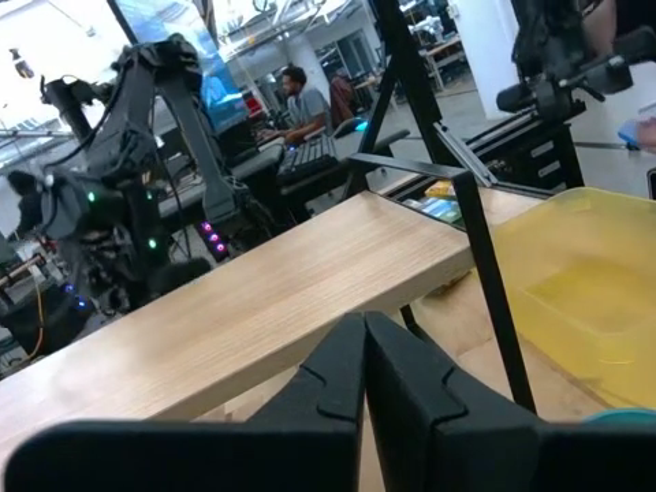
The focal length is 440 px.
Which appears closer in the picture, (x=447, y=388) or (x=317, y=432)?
(x=317, y=432)

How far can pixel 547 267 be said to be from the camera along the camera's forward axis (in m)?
0.414

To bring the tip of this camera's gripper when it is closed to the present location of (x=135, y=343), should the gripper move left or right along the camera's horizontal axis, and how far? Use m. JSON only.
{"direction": "left", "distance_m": 0.134}

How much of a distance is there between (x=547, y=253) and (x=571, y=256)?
0.079 ft

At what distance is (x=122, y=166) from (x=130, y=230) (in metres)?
0.075

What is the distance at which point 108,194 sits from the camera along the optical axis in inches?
19.42

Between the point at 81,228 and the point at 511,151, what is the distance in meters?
0.681

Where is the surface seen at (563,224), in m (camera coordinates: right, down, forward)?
(0.213, -0.019, 0.401)

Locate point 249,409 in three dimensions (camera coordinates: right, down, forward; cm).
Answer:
(-7.5, 15.7, 42.1)

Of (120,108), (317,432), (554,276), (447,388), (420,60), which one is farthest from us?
(420,60)

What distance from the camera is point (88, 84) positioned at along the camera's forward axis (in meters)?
1.053

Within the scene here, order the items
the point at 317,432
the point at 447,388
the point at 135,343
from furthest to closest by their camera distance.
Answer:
the point at 135,343, the point at 447,388, the point at 317,432

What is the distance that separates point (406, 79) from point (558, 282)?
43.4 centimetres

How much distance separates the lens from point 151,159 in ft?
1.777

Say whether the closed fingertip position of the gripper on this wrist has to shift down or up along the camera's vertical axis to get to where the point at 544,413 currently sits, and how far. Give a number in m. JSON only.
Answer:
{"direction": "down", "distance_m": 0.091}

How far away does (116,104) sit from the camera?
0.556 metres

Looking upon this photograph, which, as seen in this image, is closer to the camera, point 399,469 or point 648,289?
point 399,469

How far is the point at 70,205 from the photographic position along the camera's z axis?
1.541ft

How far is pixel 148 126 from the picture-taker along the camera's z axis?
55.7cm

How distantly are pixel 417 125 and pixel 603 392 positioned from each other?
549 millimetres

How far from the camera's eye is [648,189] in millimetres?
423

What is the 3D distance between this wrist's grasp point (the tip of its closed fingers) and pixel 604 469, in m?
0.075

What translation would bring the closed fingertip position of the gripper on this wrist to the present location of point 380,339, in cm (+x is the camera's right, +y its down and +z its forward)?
(0.1, -0.2, -2.2)

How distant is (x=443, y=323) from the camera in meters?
0.413

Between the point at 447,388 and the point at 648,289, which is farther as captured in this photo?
the point at 648,289

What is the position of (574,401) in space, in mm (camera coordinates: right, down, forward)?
(162, 102, 290)
